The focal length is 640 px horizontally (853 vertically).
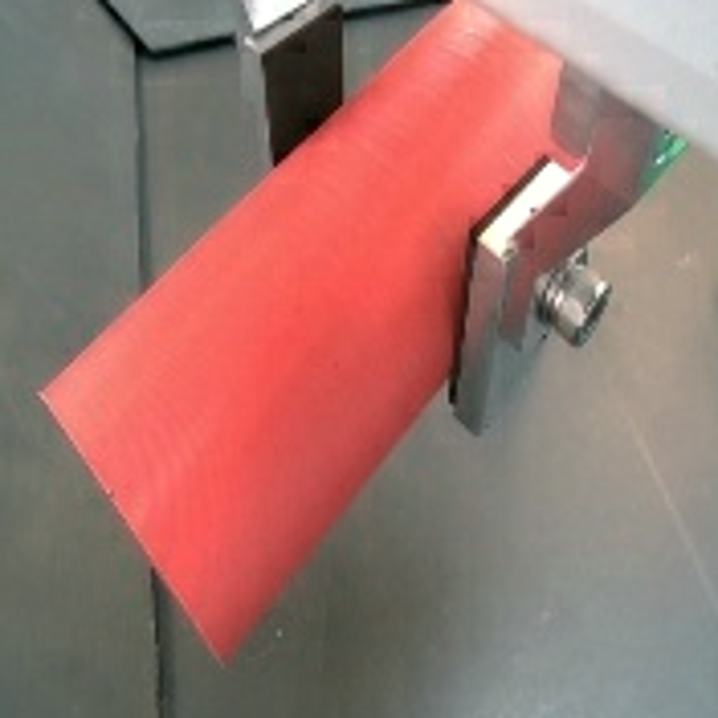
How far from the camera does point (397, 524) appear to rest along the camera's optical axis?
0.31 m

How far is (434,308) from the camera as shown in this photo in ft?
0.45

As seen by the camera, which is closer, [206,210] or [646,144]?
[646,144]

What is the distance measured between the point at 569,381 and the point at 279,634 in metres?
0.18

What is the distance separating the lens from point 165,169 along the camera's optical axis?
46.0 cm

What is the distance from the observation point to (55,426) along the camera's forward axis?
297 millimetres

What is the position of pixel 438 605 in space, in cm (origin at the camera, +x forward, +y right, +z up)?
(28.9, 3.7, -8.6)

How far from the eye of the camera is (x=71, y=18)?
1.597 ft

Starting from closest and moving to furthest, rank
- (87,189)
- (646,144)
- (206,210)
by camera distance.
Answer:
(646,144) < (87,189) < (206,210)

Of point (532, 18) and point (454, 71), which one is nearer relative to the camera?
point (532, 18)

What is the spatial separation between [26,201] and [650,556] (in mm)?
355

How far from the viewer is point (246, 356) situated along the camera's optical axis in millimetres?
120

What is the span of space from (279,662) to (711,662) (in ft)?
0.62

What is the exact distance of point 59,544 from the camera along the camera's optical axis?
26.8cm

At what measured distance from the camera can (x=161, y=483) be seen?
11.1cm

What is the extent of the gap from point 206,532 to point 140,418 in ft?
0.06

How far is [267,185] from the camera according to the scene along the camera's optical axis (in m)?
0.15

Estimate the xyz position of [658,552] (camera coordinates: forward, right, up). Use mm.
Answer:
(296, 142, -69)

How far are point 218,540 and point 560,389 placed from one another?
270 mm

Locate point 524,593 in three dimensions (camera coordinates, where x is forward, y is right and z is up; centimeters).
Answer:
(29.0, 7.7, -8.2)

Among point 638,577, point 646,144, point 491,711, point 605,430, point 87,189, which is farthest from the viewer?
point 87,189

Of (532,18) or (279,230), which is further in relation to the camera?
(279,230)
